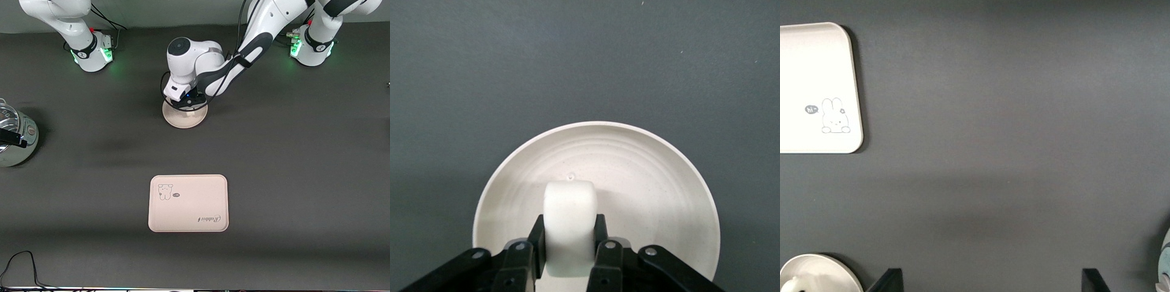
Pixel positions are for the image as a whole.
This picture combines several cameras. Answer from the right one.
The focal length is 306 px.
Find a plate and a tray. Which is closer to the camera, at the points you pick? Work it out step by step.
Plate: at (819, 281), depth ≈ 63.9 cm
Tray: at (800, 87), depth ≈ 55.0 cm
Depths: 55.0 < 63.9
Closer to the camera: tray
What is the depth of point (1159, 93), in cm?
45.2
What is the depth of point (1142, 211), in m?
0.50
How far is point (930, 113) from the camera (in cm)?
51.9
